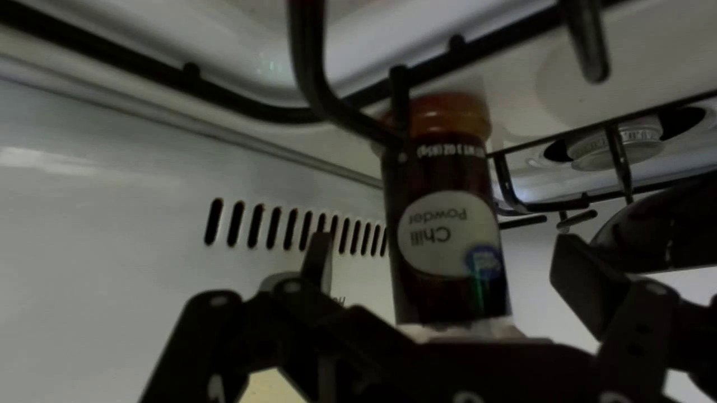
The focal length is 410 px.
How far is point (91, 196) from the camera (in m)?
0.13
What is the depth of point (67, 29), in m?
0.11
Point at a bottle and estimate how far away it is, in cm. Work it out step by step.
Location: (449, 281)
Edge pixels: (387, 223), (493, 212)
Size in the image = √((493 - 387)² + (223 - 212)²) = 107 px
True size ≈ 3.7 cm
Distance = focal length · true size / size in the image = 410 · 3.7 / 107 = 14.2 cm
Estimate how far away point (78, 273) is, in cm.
13.0
